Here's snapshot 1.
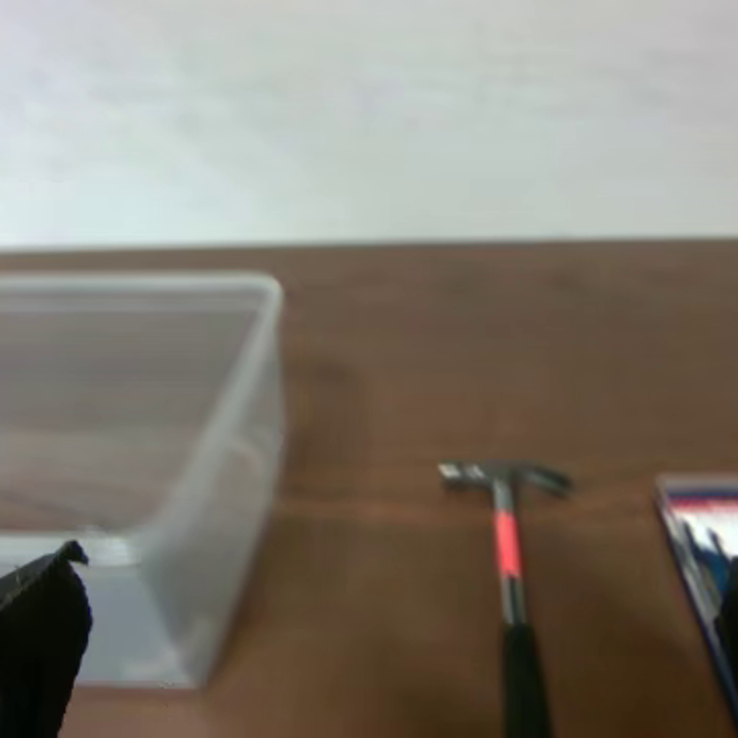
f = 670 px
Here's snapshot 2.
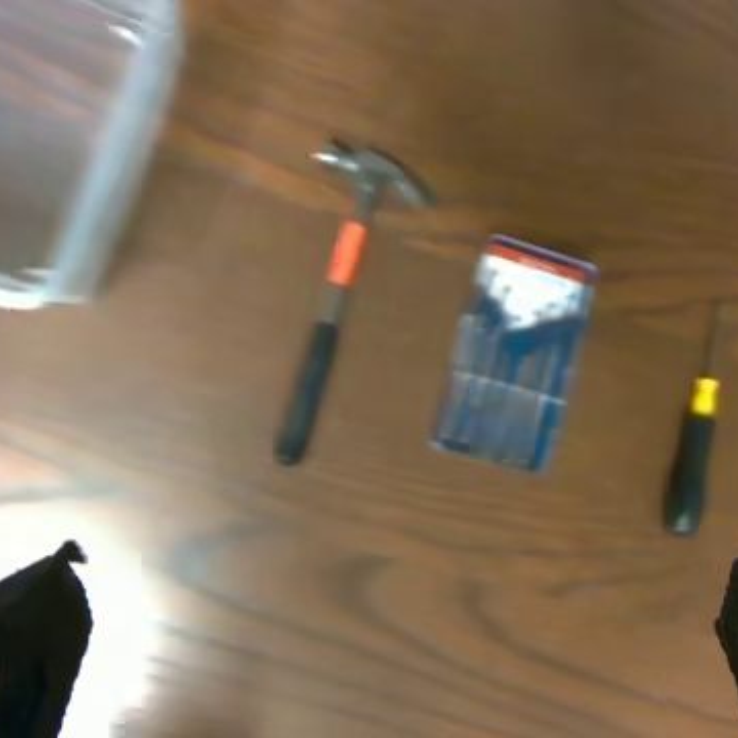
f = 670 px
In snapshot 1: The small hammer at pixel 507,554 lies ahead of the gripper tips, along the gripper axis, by 171mm.
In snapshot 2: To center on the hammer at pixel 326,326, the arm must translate left.
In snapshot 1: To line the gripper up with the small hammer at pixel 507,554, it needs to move 49mm right.
